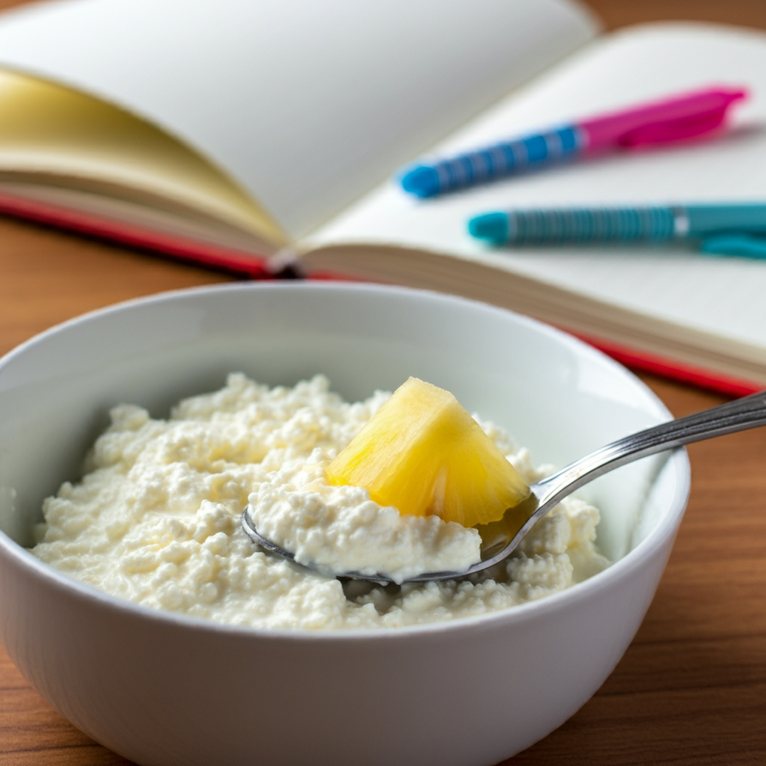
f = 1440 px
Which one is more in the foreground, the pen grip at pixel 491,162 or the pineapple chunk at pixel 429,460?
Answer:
The pineapple chunk.
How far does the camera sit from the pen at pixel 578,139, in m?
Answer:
Looks like 0.433 metres.
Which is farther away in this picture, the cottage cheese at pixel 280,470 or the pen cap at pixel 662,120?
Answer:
That's the pen cap.
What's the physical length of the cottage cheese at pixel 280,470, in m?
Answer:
Estimated 0.108 metres.
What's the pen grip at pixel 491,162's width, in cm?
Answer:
Best guess: 0.9 centimetres.
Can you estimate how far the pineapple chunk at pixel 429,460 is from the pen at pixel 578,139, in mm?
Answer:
roughly 189 millimetres
